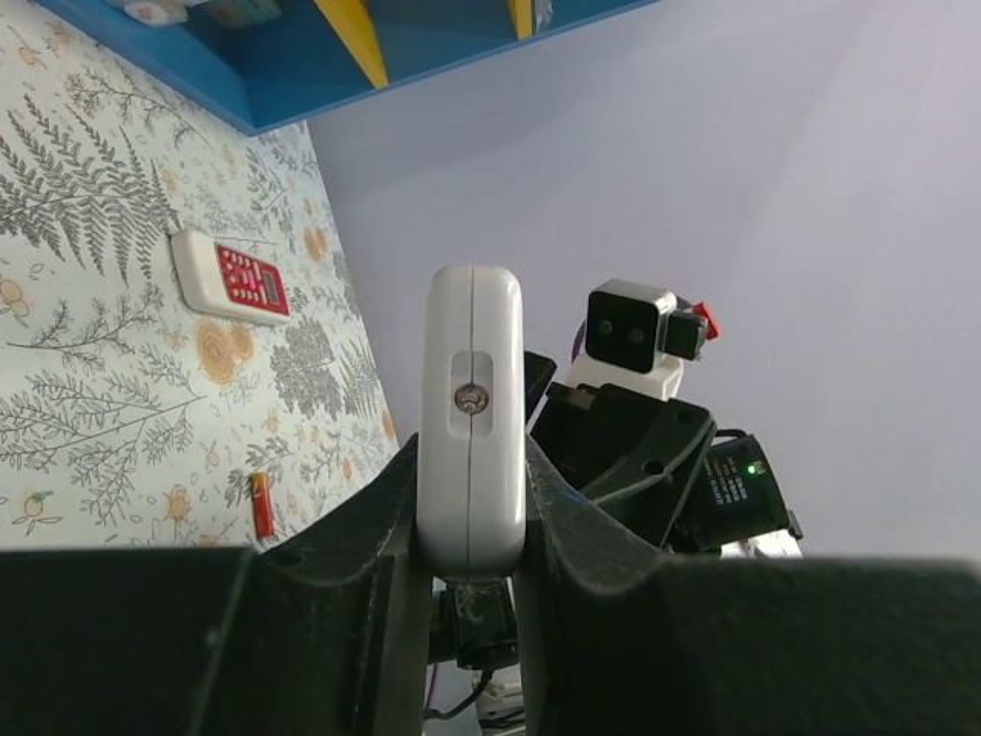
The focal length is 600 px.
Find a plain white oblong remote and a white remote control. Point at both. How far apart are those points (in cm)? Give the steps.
Plain white oblong remote: pixel (471, 433), depth ≈ 9.8 cm
White remote control: pixel (226, 282), depth ≈ 41.3 cm
Offset in the image plane ≈ 18.7 cm
Depth offset = 41.3 − 9.8 = 31.5 cm
Distance = √(offset in the image plane² + depth offset²) = √(18.7² + 31.5²) = 36.6 cm
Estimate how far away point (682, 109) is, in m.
0.76
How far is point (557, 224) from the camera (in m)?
0.79
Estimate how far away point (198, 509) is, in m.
0.34
